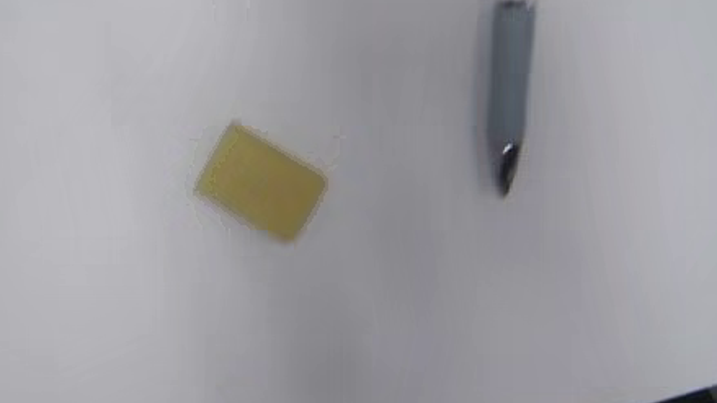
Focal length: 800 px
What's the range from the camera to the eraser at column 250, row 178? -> 0.225 m
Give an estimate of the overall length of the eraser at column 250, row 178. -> 0.032 m
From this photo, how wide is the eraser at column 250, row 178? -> 0.023 m
